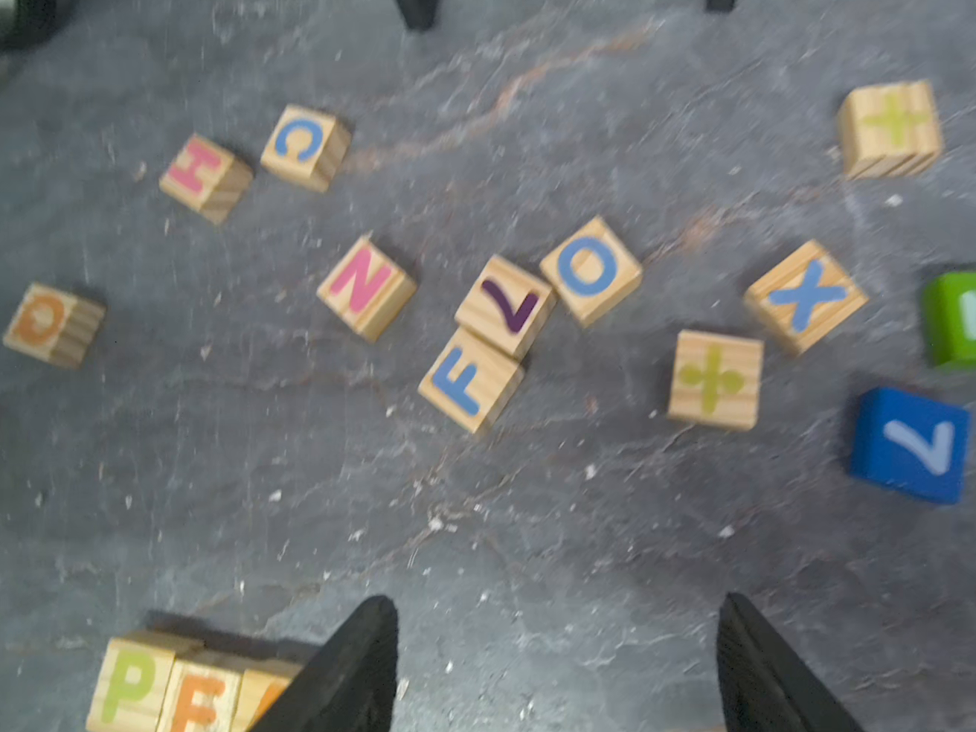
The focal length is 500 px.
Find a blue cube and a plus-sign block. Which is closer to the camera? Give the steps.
Blue cube: at (909, 449), depth ≈ 16.7 cm
Plus-sign block: at (890, 127), depth ≈ 19.6 cm
Depths: 16.7 < 19.6
Closer to the camera: blue cube
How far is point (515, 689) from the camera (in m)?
0.18
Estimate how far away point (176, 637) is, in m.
0.20
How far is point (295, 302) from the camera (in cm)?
23.4
